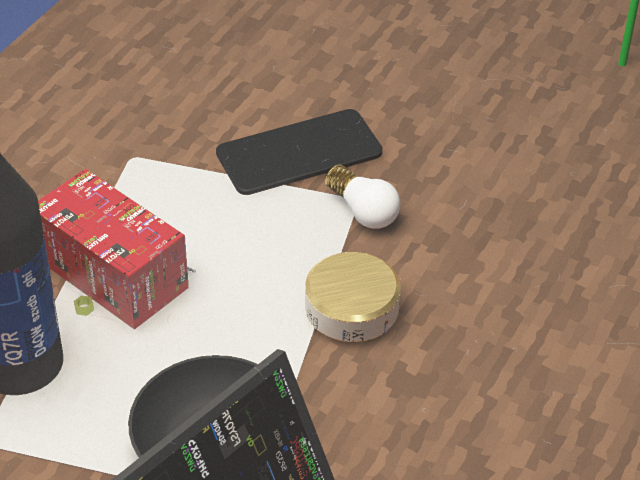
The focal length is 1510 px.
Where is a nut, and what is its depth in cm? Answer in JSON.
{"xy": [83, 309], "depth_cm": 135.2}
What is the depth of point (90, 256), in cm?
132.6
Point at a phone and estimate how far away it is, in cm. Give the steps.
Pixel: (298, 151)
Edges: (226, 171), (370, 130)
Size in pixels = √((370 − 226)² + (171 − 130)²) = 150 px
Real size ≈ 15.6 cm
Distance from the camera = focal length × real size ÷ size in pixels = 1510 × 15.6 ÷ 150 = 157.0 cm
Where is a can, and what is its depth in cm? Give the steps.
Pixel: (352, 296)
Edges: (305, 297), (399, 297)
Size in pixels = 399 − 305 = 94 px
Real size ≈ 8.3 cm
Distance from the camera = focal length × real size ÷ size in pixels = 1510 × 8.3 ÷ 94 = 133.3 cm
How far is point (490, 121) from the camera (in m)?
1.556
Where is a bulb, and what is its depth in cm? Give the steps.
Pixel: (365, 197)
Edges: (350, 207), (378, 179)
Size in pixels = √((378 − 350)² + (207 − 179)²) = 40 px
Real size ≈ 3.8 cm
Distance from the camera = focal length × real size ÷ size in pixels = 1510 × 3.8 ÷ 40 = 143.4 cm
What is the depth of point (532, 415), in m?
1.288
